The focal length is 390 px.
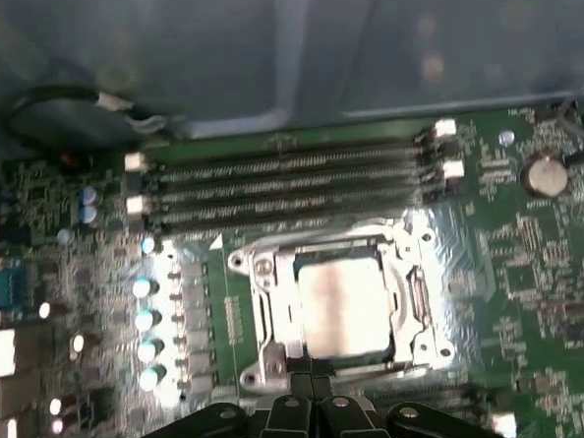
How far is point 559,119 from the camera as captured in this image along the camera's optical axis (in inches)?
8.34

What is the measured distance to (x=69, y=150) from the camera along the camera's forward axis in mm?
190

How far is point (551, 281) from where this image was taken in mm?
198

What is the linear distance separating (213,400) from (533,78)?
0.215 metres

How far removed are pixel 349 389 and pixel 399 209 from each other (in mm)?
91

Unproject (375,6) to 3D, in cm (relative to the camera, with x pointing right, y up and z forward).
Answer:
(2.6, 6.5, 12.0)

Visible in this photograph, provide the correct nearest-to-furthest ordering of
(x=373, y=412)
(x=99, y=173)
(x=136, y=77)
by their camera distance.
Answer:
(x=373, y=412)
(x=136, y=77)
(x=99, y=173)

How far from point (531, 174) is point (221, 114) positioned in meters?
0.160

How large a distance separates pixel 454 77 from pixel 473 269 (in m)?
0.094

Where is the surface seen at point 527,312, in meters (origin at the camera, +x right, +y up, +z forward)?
(0.119, -0.047, 0.195)

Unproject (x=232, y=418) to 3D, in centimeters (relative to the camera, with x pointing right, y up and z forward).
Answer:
(-1.6, -5.3, 10.2)

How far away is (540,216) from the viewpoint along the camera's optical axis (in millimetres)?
203

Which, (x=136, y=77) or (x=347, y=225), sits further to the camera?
(x=347, y=225)

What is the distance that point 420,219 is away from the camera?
19.9 centimetres

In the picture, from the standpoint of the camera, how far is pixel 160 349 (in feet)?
0.600

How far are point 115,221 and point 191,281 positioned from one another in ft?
0.161

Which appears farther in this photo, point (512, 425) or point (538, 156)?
point (538, 156)

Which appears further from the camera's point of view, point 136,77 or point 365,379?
point 365,379

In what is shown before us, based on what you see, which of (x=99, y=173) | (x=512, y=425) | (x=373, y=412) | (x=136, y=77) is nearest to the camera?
(x=373, y=412)

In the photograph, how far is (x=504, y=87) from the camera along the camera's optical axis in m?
0.190

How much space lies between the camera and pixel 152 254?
0.191 metres

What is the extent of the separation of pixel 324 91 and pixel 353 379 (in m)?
0.133

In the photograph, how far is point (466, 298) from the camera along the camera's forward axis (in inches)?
7.66
